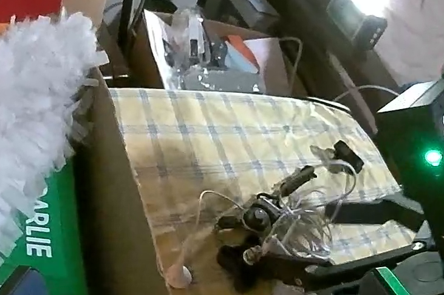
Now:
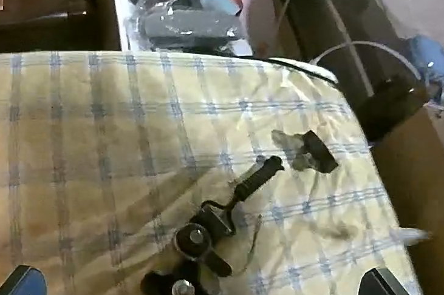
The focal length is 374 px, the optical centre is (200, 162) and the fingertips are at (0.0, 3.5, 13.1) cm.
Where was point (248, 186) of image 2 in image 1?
[292, 185]
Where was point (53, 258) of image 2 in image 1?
[167, 227]
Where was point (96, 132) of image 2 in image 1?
[185, 144]
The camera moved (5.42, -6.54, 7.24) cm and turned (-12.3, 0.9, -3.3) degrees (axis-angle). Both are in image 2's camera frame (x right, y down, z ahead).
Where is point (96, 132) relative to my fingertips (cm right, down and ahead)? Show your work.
Match in image 1: (185, 144)
Lens distortion: small
With the camera's turn undone = (185, 144) rotated by (12.3, -0.9, 3.3) degrees = (182, 60)
Shift in x = 182 − 96 = 86 px
Pixels from centre = 182 − 200 = -18 px
Depth = (focal length × move right − pixels from centre × move ahead) ÷ shift = (374 × 5.42 − (-18) × 7.24) ÷ 86 = (2027.08 − (-130.32)) ÷ 86 = 2157.4 ÷ 86 = 25.1 cm
Right of the camera = (x − centre x) × depth ÷ focal length = (96 − 200) × 25.1 ÷ 374 = -7.0 cm
Down from the camera = (y − centre y) × depth ÷ focal length = (132 − 162) × 25.1 ÷ 374 = -2.0 cm
Offset = (right, down, depth) − fingertips = (-7.0, -2.0, 25.1) − (0.0, 3.5, 13.1) = (-7.0, -5.5, 12.0) cm
Between the fingers? no
